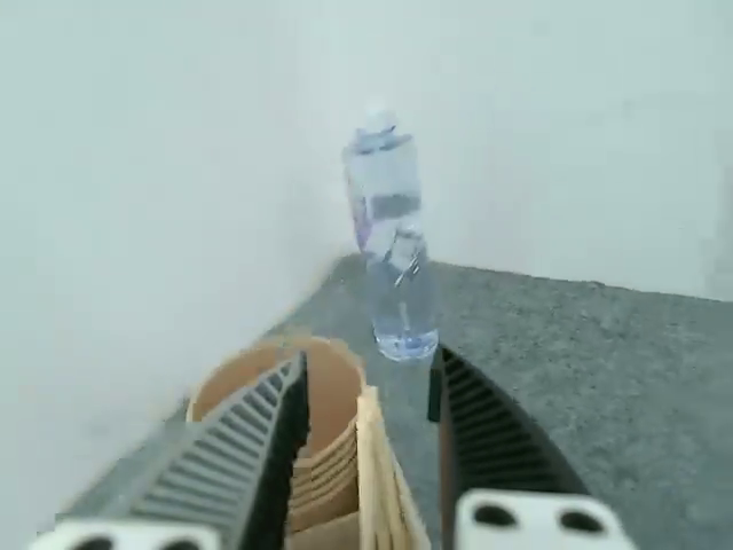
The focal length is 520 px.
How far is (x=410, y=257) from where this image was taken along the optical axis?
44.8 cm

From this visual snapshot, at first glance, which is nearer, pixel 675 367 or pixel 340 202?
pixel 675 367

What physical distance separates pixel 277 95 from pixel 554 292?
341 millimetres

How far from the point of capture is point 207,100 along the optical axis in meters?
0.477

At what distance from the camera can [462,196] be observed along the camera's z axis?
1.929 ft

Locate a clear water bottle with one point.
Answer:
[389,241]

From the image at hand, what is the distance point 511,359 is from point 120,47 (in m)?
0.384

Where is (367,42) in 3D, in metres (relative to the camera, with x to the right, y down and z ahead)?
(0.013, -0.245, 0.571)

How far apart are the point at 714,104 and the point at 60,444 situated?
1.932 ft

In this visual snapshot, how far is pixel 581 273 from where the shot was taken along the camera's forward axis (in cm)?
54.7

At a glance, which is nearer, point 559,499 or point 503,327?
point 559,499

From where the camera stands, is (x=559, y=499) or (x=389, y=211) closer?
(x=559, y=499)

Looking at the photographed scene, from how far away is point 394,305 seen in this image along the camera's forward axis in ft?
1.469

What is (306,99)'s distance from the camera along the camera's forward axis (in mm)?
589

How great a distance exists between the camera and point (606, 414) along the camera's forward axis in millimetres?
345

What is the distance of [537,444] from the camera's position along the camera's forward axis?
0.090 meters

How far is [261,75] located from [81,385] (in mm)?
333

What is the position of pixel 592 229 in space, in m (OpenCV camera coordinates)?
(0.236, -0.038, 0.520)
